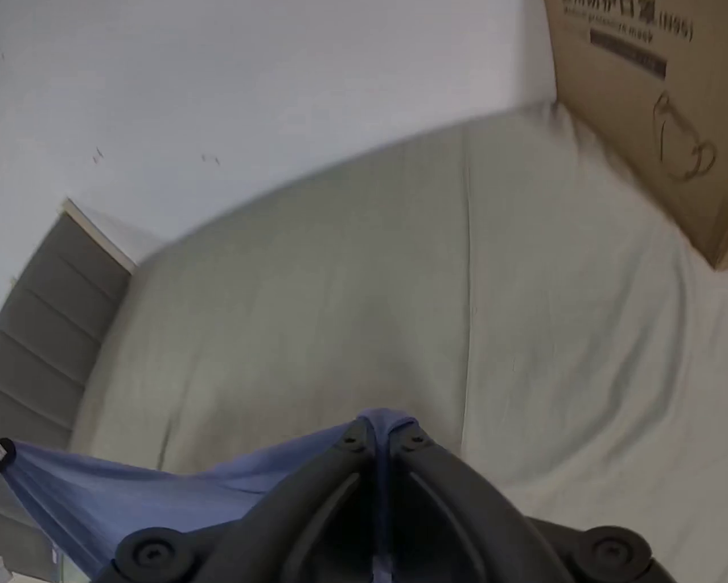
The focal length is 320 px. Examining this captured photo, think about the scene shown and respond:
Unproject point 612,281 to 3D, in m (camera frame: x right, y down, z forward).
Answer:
(0.319, -0.013, 0.336)

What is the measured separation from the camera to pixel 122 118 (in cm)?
64.6

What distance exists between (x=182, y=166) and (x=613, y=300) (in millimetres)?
1017

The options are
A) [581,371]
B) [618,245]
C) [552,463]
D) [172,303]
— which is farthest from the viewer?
[172,303]

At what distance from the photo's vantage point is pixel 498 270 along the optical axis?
419 millimetres

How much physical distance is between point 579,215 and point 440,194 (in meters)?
0.247

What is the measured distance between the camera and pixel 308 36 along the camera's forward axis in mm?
556

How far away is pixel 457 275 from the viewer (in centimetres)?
44.1

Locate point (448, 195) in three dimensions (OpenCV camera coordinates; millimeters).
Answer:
(151, -172, 549)

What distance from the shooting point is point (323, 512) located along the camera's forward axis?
6.4cm

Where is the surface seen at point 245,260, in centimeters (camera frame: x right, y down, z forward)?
(-26.3, -6.8, 68.7)

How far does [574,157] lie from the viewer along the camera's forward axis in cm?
48.7

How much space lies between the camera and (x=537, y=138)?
55.9 centimetres

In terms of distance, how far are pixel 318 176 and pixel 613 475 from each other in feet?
2.701

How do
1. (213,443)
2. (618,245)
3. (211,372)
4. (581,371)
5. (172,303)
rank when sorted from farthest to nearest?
(172,303), (211,372), (213,443), (618,245), (581,371)

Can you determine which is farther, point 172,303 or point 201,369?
point 172,303

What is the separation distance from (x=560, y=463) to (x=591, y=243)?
299mm

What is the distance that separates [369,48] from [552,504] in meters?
0.840

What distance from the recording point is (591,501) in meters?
0.218

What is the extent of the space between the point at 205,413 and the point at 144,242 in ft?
2.711

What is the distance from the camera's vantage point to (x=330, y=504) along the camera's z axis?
67mm

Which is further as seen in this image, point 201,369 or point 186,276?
point 186,276

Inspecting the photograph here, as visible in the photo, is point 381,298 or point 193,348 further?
point 193,348
